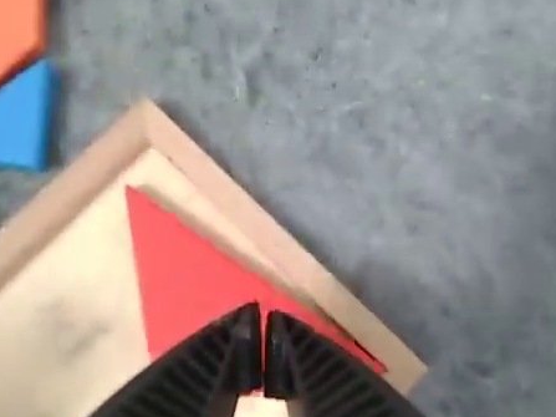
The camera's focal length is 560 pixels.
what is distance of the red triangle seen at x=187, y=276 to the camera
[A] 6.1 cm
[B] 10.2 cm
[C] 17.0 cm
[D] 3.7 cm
[C] 17.0 cm

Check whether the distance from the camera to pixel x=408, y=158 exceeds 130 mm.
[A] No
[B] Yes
[B] Yes

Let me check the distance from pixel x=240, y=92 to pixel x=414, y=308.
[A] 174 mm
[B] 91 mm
[B] 91 mm

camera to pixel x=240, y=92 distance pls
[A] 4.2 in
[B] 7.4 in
[B] 7.4 in

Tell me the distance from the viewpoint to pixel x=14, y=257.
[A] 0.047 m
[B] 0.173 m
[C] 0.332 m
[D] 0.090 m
[B] 0.173 m

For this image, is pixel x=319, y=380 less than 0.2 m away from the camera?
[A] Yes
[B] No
[A] Yes

